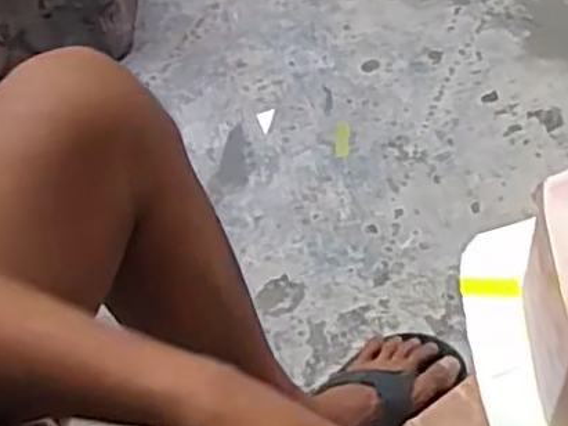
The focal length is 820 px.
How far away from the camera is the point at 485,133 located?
114.4 cm

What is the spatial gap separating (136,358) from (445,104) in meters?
0.88

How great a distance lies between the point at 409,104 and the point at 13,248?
77.4 cm

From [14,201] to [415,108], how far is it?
2.556 ft

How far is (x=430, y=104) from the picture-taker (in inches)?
46.83

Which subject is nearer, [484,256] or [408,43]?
[484,256]

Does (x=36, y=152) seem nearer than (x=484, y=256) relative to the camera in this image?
Yes

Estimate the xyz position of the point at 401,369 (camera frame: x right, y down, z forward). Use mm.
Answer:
(123, 161, 872)

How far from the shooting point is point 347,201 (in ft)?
3.59

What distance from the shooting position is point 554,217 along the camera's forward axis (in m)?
0.59

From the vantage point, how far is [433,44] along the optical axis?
1.27 m

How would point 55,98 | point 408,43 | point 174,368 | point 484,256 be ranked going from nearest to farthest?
1. point 174,368
2. point 55,98
3. point 484,256
4. point 408,43

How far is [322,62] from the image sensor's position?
126.0 cm

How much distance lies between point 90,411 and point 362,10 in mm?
1052

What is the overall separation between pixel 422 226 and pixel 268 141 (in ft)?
0.84

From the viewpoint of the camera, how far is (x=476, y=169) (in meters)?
1.10

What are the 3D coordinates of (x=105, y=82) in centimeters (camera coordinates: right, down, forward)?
(-10.8, -7.9, 49.5)

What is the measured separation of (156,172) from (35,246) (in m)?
0.09

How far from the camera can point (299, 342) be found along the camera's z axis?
3.171ft

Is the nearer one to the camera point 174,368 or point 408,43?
point 174,368

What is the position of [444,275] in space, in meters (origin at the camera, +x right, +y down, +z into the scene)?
(0.194, 0.074, 1.003)

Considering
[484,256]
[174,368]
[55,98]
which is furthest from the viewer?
[484,256]

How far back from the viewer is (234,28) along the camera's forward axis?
1321 mm
